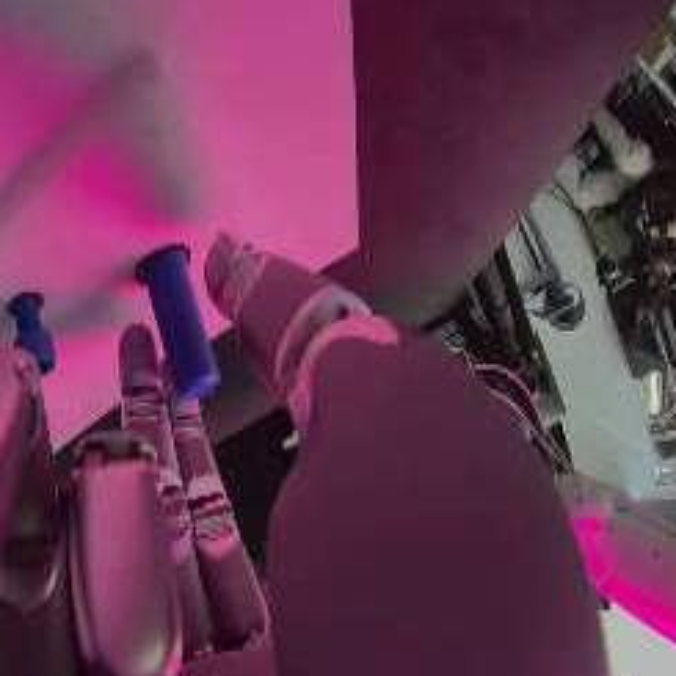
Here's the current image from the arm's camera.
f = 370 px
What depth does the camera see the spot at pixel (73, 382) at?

15.7 cm.

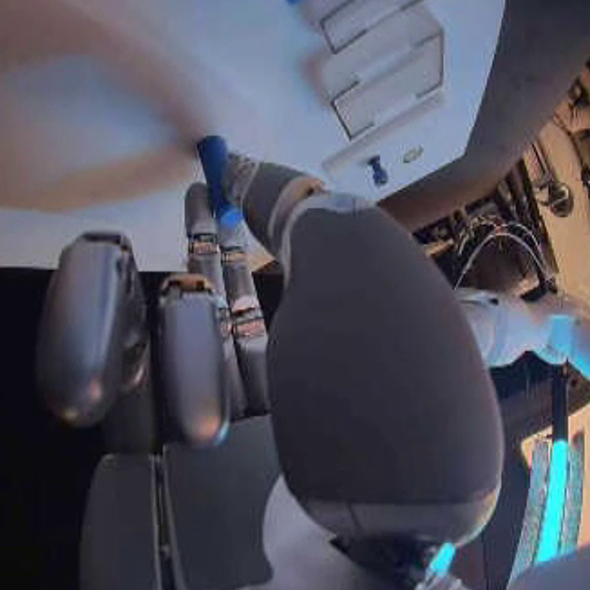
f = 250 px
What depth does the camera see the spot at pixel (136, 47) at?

6.3 cm.

